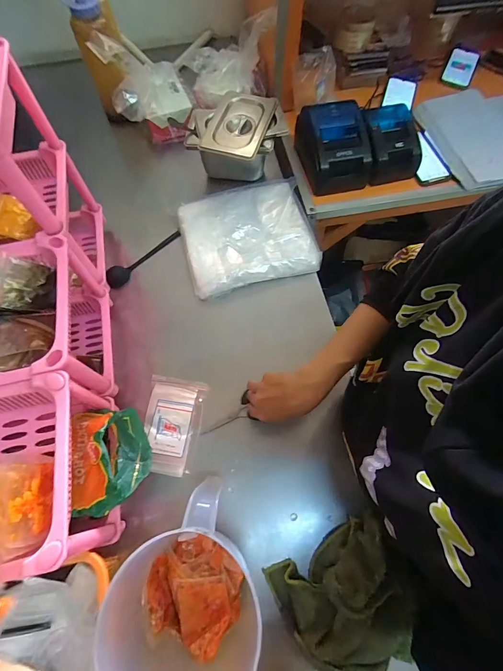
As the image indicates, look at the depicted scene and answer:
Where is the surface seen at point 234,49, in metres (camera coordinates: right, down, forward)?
(-0.044, -0.741, 0.846)

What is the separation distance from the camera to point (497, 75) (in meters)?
0.936

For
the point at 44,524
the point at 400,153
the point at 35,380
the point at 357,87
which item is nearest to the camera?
the point at 44,524

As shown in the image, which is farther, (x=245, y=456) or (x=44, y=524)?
(x=245, y=456)

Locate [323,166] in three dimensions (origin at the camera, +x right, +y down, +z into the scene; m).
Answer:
(0.157, -0.370, 0.715)

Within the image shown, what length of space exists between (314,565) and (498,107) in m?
1.156

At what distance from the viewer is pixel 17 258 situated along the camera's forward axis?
45.6 centimetres

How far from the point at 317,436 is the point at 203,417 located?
0.623 ft

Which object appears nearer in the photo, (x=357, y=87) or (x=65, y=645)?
(x=65, y=645)

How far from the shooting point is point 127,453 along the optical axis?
1.516 ft

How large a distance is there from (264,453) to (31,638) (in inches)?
14.36

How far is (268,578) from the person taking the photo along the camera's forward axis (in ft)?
1.501

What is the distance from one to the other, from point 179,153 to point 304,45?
0.485m

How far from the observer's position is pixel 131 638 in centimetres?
34.8

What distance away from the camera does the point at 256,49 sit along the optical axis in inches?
30.68

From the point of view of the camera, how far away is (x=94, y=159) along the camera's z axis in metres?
0.978

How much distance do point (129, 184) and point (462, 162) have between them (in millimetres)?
944

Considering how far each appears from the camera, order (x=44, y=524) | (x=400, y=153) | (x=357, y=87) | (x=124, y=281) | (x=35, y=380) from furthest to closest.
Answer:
(x=357, y=87) > (x=400, y=153) > (x=124, y=281) > (x=35, y=380) > (x=44, y=524)

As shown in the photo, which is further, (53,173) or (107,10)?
(107,10)

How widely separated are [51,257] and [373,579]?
1.983 ft

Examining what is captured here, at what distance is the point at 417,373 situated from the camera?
305 mm

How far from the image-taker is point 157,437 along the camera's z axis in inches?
20.22

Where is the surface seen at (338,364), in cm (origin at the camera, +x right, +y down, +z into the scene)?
(11.5, 3.8, 43.3)
